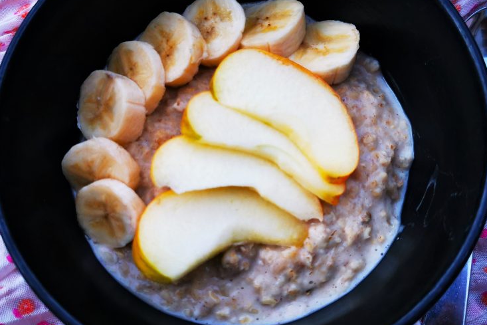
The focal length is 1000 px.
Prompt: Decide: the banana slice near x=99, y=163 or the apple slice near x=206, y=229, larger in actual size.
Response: It'd be the apple slice.

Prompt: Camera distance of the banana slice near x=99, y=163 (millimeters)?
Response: Depth: 343 mm.

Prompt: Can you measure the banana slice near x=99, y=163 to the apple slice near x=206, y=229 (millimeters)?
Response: The distance is about 45 mm.

